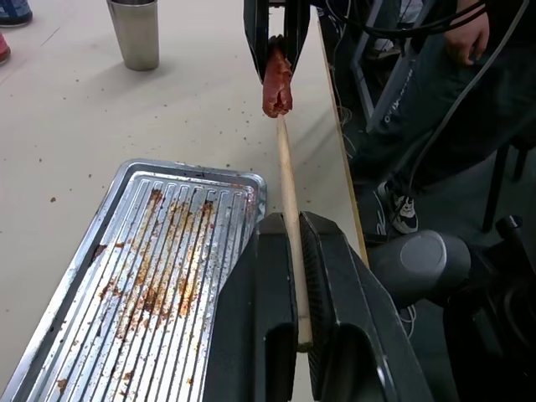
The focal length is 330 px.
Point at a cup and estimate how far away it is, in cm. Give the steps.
Position in the image: (136, 33)
Opposite edges: (117, 35), (158, 34)
Span in pixels = sqrt((158 - 117)^2 + (35 - 34)^2) = 41 px
Actual span ≈ 4.9 cm
Distance from the camera = focal length * actual span / span in pixels = 330 * 4.9 / 41 = 39.4 cm
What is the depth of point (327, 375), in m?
0.065
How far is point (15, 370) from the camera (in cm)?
19.3
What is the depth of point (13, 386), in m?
0.188
